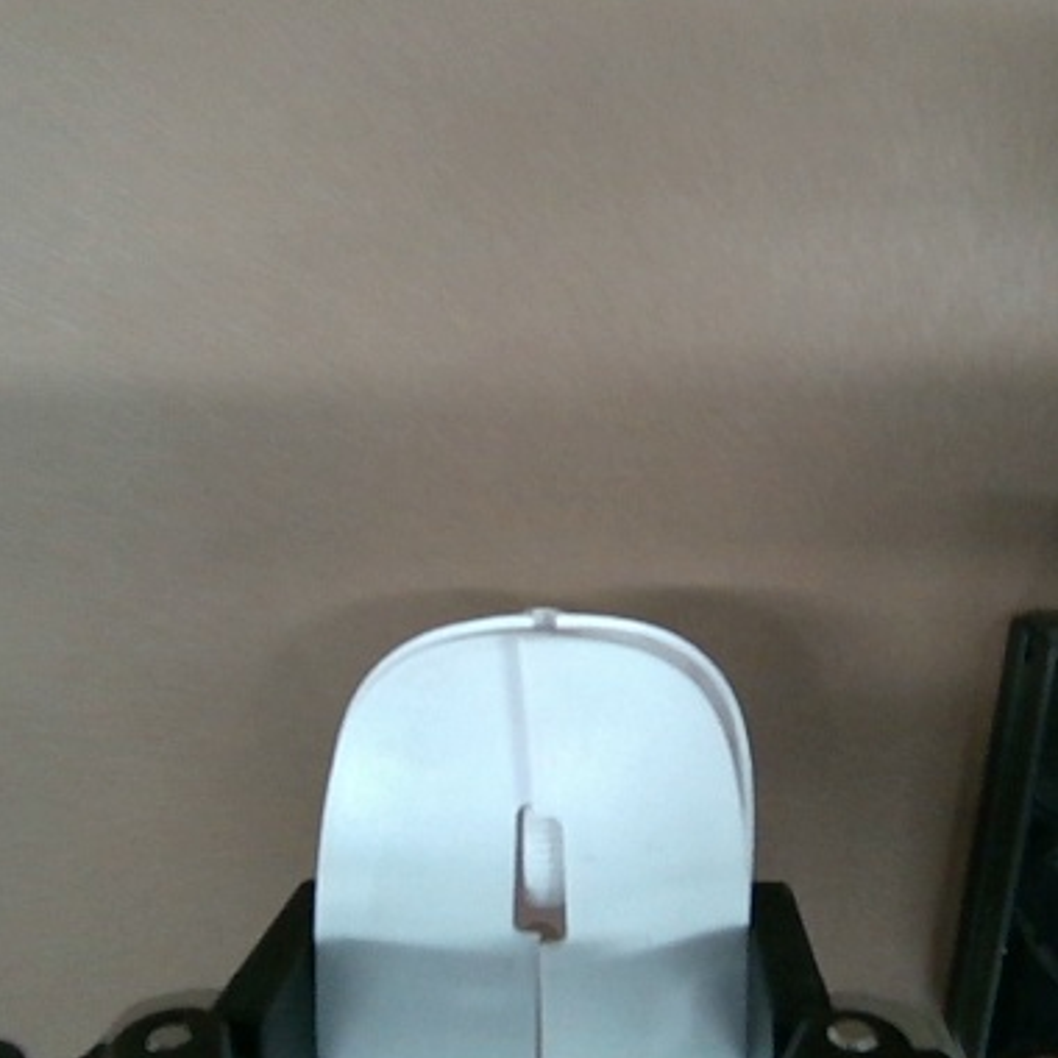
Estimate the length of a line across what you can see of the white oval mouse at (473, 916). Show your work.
Actual size ≈ 5.5 cm
Endpoints: (316, 916), (747, 916)
Apparent size = 747 − 316 = 431 px
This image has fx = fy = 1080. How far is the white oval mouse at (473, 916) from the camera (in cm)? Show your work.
Depth = focal length × actual size ÷ apparent size = 1080 × 5.5 ÷ 431 = 13.8 cm
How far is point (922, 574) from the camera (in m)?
0.177
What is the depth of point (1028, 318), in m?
0.170
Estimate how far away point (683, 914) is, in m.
0.138
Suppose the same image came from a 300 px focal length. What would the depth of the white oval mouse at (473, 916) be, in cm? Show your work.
Depth = focal length × actual size ÷ apparent size = 300 × 5.5 ÷ 431 = 3.8 cm
